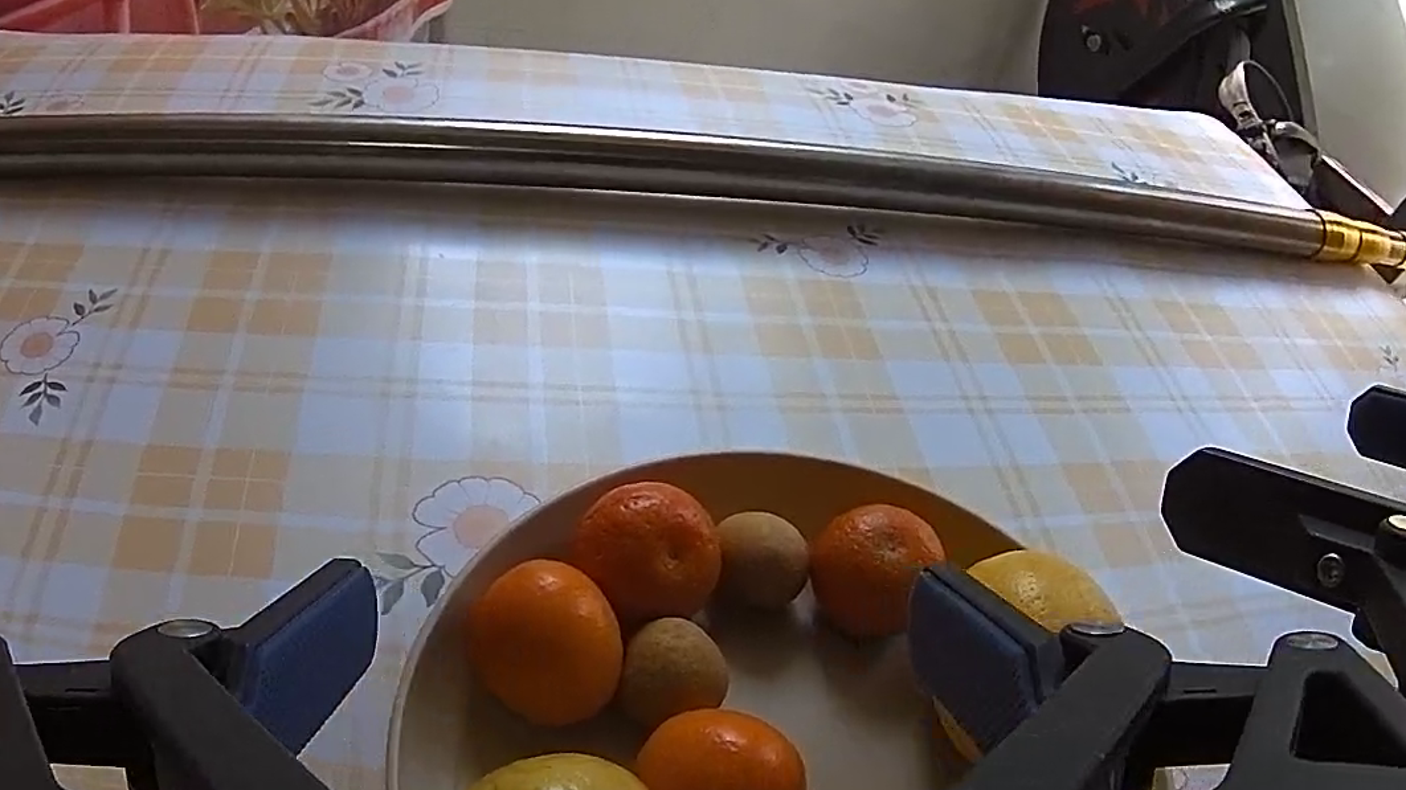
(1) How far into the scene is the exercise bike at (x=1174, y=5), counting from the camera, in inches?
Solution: Approximately 45 inches
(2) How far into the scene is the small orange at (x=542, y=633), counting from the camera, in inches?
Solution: Approximately 9 inches
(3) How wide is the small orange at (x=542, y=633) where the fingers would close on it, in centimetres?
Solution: Approximately 4 centimetres
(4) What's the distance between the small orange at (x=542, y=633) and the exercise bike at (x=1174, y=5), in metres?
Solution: Approximately 1.30 metres
